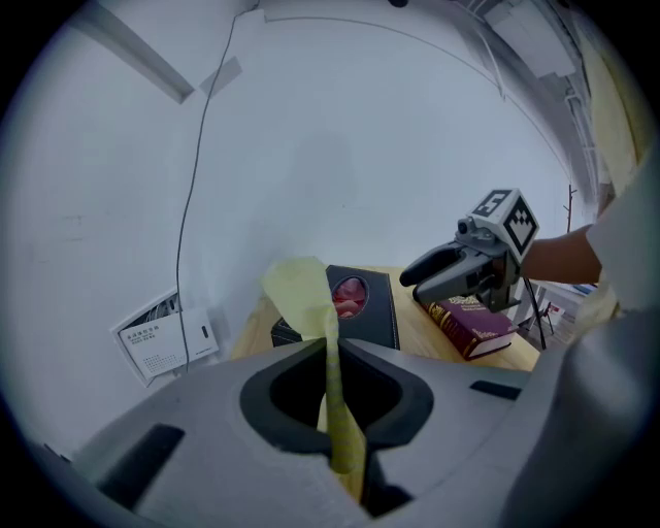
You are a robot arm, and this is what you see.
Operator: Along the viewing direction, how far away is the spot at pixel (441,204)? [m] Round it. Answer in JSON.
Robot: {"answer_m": 0.58}
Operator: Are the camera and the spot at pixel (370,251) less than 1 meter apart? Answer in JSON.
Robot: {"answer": true}
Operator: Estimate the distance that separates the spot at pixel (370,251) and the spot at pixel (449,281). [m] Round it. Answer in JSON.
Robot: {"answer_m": 0.47}
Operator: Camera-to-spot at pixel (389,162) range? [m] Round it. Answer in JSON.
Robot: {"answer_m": 0.53}
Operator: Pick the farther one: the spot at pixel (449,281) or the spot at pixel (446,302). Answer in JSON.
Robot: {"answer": "spot at pixel (446,302)"}
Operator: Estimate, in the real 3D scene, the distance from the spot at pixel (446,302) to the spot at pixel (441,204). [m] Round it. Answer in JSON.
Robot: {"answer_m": 0.52}
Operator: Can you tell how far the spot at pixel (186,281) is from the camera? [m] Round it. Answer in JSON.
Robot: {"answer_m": 0.52}
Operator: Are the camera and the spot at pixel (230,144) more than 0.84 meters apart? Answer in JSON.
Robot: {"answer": false}
